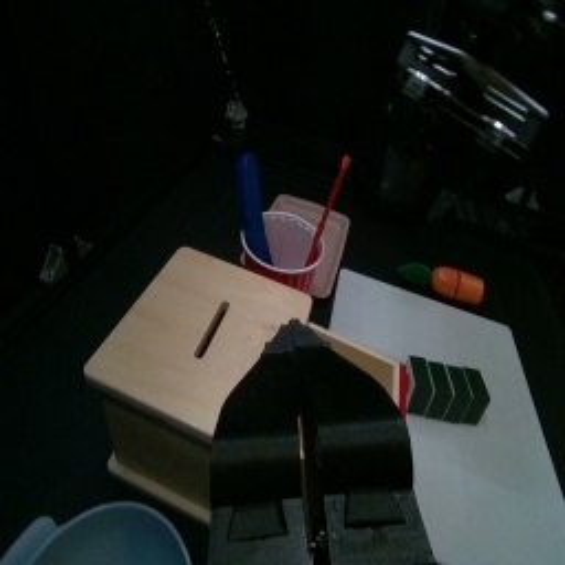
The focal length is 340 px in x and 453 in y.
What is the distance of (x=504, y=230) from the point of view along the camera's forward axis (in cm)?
66.0

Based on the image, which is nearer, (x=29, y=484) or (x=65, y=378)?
(x=29, y=484)

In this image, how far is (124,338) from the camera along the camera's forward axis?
0.25m

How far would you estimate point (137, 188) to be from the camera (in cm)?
61.9

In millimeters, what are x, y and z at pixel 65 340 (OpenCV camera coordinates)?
(-256, 46, 396)

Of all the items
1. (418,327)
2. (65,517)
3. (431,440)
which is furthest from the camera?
(418,327)

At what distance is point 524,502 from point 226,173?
2.004 feet

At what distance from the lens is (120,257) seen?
503mm

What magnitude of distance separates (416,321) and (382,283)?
0.07m

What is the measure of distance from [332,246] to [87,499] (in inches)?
16.27

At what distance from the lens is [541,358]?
1.523ft

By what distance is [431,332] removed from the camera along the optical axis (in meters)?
0.46

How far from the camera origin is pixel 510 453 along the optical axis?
362 mm

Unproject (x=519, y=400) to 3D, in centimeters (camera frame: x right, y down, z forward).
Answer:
(28.8, 10.2, 40.9)

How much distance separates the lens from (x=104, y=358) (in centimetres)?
24.3

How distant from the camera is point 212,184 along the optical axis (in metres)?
0.66

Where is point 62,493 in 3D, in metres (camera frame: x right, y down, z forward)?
(-0.193, 0.135, 0.295)

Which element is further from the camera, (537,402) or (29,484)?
(537,402)

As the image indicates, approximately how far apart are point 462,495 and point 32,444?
16.19 inches

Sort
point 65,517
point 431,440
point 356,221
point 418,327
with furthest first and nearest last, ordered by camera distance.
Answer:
point 356,221 → point 418,327 → point 431,440 → point 65,517

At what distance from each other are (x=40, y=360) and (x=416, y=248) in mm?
563

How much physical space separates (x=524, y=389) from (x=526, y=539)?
15.8cm

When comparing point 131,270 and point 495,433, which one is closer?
point 495,433
